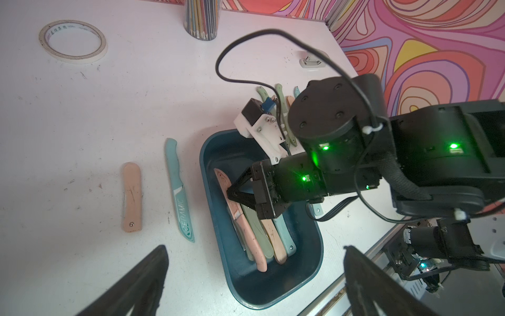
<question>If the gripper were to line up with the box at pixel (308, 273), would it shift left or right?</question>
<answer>right</answer>
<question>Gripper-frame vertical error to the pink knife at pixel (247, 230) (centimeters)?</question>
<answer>down 14.4</answer>
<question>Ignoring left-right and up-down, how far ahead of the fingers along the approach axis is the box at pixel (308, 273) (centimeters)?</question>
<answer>9.9</answer>
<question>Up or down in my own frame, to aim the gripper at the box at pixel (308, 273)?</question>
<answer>down</answer>
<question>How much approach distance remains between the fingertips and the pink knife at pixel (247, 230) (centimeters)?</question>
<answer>14.3</answer>
